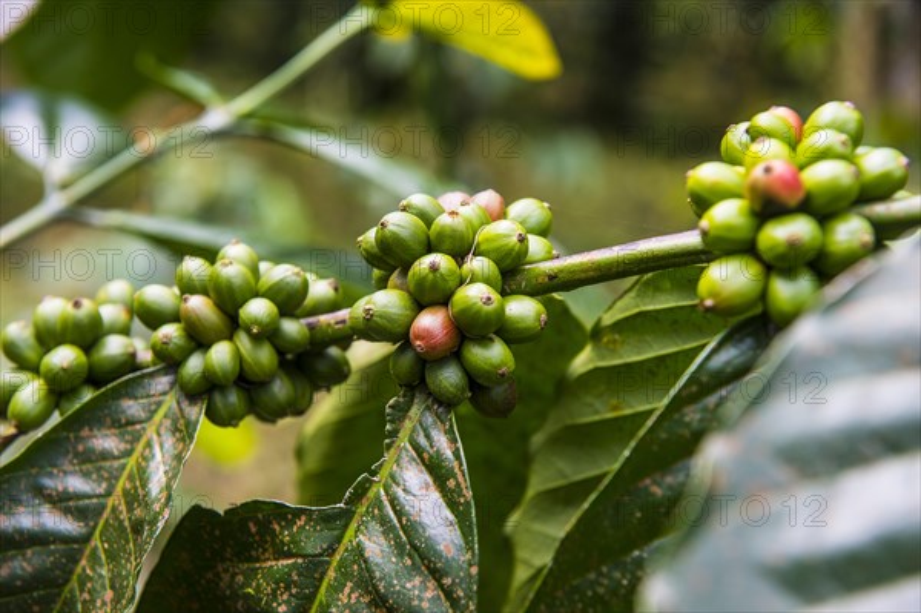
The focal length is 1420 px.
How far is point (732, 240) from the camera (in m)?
0.276
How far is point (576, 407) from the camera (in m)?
0.342
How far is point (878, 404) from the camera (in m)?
0.232
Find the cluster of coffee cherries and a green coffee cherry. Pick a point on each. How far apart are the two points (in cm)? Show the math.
Cluster of coffee cherries: pixel (455, 292), depth ≈ 30.2 cm
Green coffee cherry: pixel (732, 284), depth ≈ 27.6 cm
Gap across the image ≈ 5.4 cm
Depth gap = 30.2 − 27.6 = 2.6 cm
Distance = √(gap across the image² + depth gap²) = √(5.4² + 2.6²) = 6.0 cm
